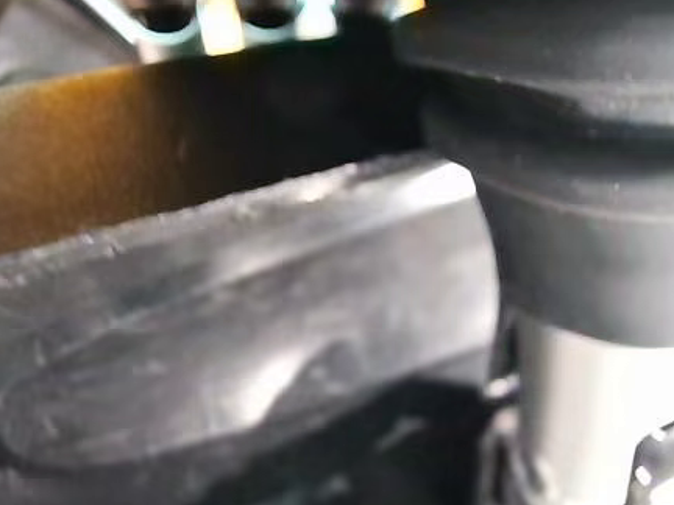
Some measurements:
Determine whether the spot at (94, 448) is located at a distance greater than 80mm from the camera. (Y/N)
Y.
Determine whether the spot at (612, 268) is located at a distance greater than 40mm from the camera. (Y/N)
Y.
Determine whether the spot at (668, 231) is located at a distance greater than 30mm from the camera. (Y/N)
Y.
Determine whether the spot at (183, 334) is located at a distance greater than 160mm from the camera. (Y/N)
N.
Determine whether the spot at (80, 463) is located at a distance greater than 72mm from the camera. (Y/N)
Y.
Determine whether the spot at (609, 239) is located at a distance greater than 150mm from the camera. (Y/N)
N.
